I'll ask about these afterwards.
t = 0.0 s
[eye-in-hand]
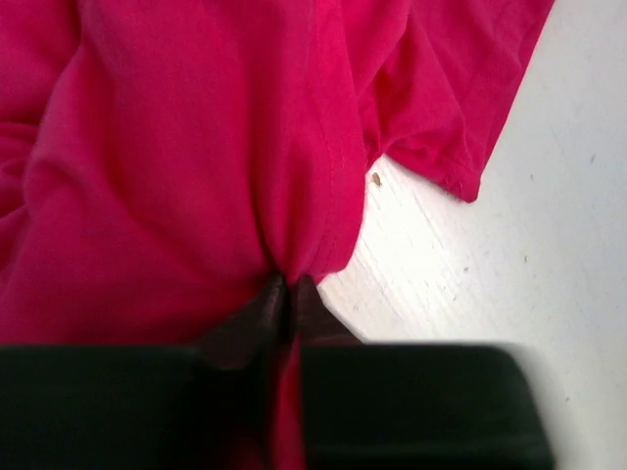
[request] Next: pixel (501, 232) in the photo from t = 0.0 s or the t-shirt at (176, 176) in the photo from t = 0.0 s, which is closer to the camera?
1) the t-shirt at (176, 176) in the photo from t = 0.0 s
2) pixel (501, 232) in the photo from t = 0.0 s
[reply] 1
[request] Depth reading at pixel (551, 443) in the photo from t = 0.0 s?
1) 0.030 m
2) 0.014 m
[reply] 1
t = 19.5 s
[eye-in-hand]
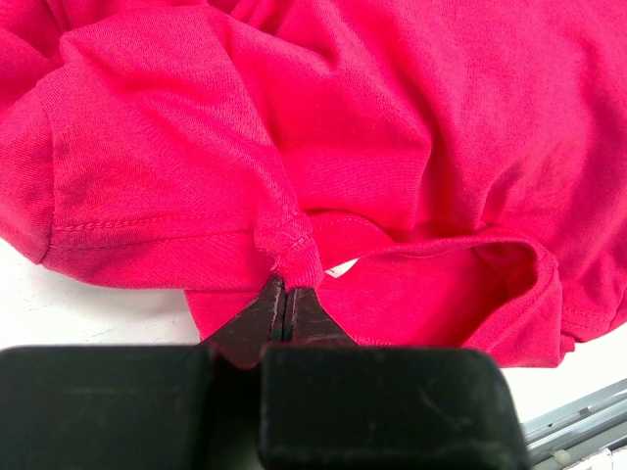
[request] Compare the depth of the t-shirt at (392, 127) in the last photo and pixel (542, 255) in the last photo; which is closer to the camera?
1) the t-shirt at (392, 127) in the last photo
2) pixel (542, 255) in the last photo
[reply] 1
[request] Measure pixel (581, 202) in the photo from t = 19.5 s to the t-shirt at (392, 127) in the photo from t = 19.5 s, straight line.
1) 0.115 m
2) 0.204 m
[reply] 1
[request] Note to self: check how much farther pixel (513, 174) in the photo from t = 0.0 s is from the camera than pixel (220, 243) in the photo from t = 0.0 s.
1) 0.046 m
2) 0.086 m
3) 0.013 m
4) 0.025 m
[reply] 2
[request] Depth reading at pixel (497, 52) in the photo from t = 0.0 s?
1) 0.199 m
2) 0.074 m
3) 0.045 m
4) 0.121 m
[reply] 1
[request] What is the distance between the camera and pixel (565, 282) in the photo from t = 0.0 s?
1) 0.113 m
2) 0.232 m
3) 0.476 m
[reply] 2
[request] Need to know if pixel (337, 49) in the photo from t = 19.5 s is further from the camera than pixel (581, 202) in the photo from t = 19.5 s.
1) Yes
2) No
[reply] 2
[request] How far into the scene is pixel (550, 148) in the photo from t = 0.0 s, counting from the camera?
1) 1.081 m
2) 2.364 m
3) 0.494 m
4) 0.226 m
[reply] 4
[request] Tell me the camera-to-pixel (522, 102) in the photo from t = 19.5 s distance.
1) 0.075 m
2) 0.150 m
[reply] 2
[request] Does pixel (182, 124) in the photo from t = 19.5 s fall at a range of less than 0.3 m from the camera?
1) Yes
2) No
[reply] 1
